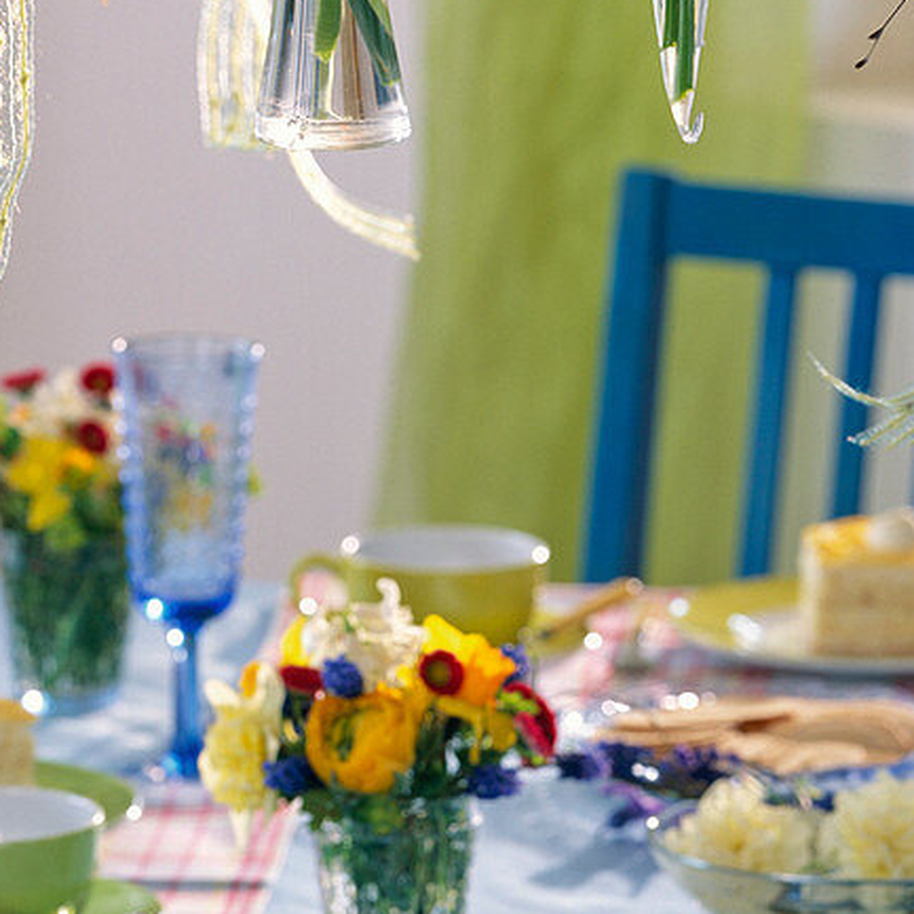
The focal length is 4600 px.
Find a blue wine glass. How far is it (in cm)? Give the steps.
Pixel: (186, 497)
Opposite edges: (182, 779), (186, 334)
Span in the image = √((186 - 182)² + (779 - 334)²) = 445 px
Physical span ≈ 20.7 cm
Distance = focal length · physical span / span in the image = 4600 · 20.7 / 445 = 214.0 cm
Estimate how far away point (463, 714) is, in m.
1.842
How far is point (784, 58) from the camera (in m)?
3.091
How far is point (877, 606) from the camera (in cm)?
229.5
